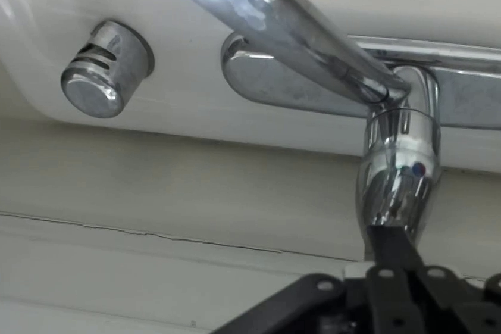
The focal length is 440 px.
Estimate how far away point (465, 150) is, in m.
0.339
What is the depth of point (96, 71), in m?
0.283
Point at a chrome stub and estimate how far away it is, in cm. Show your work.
Location: (103, 69)
Opposite edges: (79, 110), (136, 32)
Apparent size = √((136 - 79)² + (110 - 32)²) = 97 px
Physical size ≈ 6.8 cm
Depth = focal length · physical size / apparent size = 440 · 6.8 / 97 = 30.8 cm
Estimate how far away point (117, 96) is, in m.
0.290
